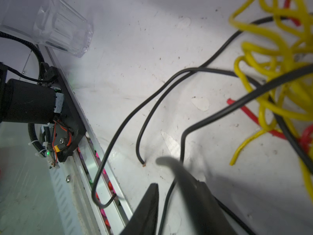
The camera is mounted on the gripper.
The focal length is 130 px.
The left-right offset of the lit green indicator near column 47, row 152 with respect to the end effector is 21.0 cm to the left.
